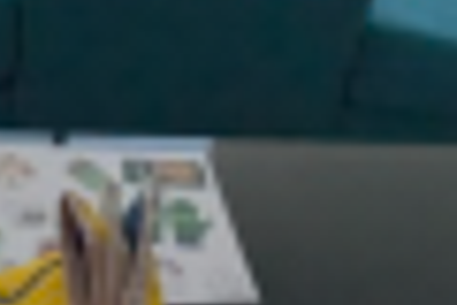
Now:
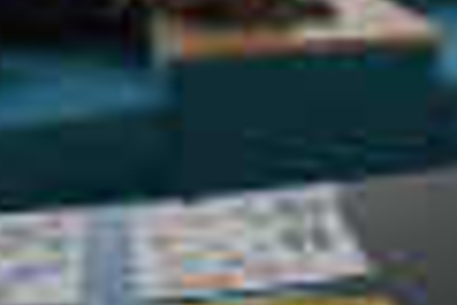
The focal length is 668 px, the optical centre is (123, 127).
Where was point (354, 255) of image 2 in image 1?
[232, 256]
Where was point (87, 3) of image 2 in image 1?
out of view
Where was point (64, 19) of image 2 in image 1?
out of view
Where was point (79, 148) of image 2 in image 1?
out of view
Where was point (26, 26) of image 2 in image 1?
out of view
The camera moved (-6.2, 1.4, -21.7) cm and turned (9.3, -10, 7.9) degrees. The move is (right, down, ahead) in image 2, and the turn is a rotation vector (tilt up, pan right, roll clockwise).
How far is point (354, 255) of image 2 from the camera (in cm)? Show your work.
In image 1: (232, 256)
Lens distortion: too large to triangulate
Depth ≈ 58.8 cm
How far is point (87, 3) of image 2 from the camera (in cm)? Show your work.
In image 1: out of view, so can't triangulate
Depth ≈ 134.5 cm
